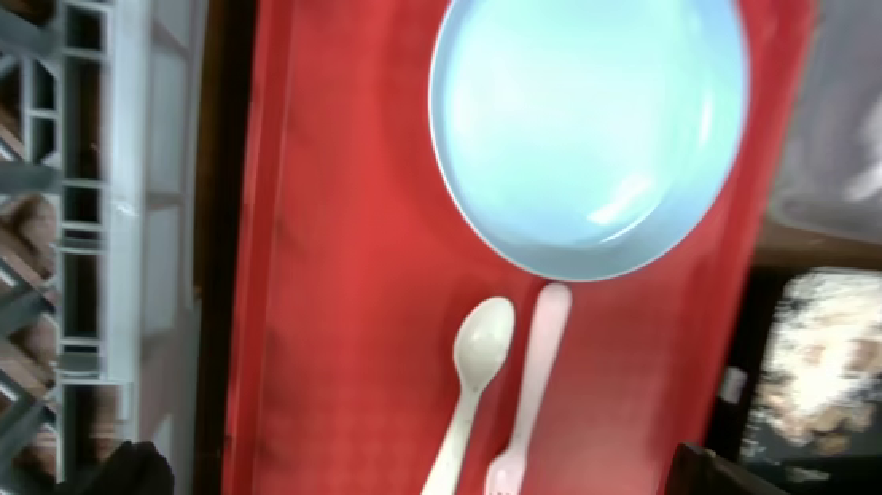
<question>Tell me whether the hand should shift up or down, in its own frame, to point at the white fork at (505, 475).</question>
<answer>The gripper should go down.</answer>
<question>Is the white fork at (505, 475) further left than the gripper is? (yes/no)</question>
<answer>No.</answer>
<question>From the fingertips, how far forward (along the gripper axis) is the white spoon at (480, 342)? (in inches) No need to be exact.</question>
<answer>Around 7 inches forward.</answer>
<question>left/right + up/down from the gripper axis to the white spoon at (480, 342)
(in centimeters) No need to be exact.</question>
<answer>Shift 3 centimeters right and 8 centimeters down.</answer>
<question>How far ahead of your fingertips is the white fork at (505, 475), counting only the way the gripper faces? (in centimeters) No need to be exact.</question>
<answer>16 centimeters forward.</answer>
